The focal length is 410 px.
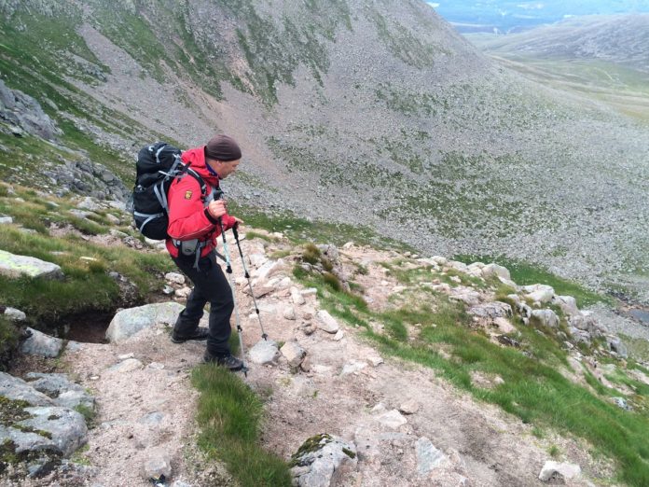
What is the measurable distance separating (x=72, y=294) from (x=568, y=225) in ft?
179

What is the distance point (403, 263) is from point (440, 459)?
15.8m

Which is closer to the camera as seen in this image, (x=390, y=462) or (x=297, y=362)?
(x=390, y=462)

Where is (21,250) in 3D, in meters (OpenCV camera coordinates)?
(-7.05, 0.16, 9.52)

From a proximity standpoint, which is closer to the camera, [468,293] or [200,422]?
[200,422]

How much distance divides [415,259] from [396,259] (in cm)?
136

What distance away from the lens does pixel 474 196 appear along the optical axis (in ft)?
177

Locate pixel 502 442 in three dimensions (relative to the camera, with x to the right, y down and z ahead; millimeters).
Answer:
(3371, 3778, 7750)

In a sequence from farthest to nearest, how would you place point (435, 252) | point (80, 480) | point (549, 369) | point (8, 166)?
point (435, 252)
point (8, 166)
point (549, 369)
point (80, 480)

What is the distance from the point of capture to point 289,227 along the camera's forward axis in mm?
36000

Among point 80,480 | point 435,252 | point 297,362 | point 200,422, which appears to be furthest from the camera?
point 435,252

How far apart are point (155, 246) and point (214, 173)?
1023 cm

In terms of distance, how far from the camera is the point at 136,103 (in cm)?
5012

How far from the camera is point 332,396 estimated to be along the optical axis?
823 centimetres

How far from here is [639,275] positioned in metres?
43.7

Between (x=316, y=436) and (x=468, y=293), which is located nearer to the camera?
(x=316, y=436)

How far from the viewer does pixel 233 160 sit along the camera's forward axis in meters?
6.57

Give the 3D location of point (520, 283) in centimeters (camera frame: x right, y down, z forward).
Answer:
(1835, 371, 3819)

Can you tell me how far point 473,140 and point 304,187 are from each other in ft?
111

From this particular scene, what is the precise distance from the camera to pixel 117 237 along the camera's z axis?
15219 mm

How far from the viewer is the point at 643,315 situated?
3812 cm

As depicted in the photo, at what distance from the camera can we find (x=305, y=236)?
34312 millimetres

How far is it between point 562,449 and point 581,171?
66741mm
